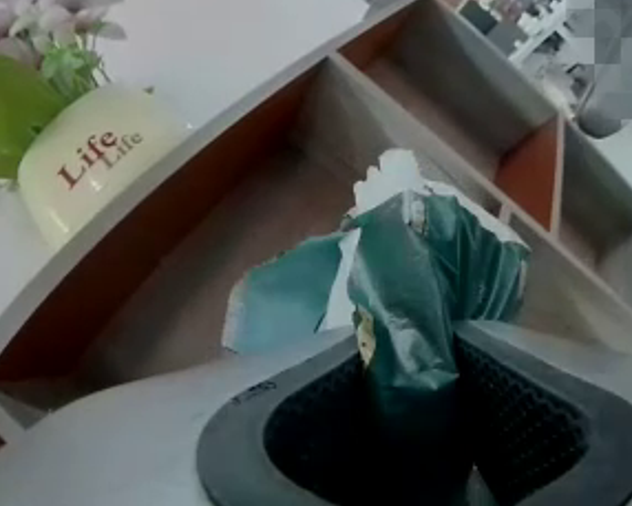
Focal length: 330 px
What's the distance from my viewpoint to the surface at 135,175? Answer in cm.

Roughly 18.4 centimeters from the viewpoint.

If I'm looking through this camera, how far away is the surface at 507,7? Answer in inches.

Close to 67.1 inches.

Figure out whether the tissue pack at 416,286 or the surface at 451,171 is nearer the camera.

The tissue pack at 416,286 sits closer.

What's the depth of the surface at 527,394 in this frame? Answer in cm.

Estimated at 7.5 centimeters.

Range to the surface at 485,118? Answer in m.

About 0.452 meters.

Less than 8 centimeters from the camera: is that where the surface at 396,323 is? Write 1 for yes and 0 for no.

0

